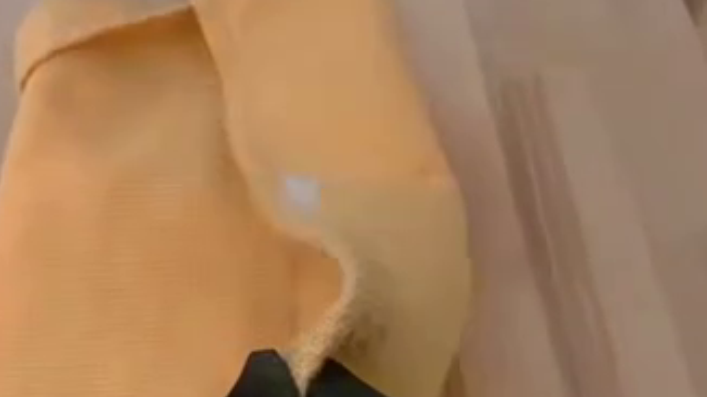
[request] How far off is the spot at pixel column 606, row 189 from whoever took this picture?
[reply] 13.5 in
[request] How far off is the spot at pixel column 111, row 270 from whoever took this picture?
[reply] 14.3 in
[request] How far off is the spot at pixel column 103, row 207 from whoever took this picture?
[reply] 14.9 in
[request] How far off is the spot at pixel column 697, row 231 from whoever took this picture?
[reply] 12.9 in
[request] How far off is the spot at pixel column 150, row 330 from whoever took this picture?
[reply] 13.7 in
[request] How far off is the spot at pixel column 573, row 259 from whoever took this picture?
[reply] 13.0 in
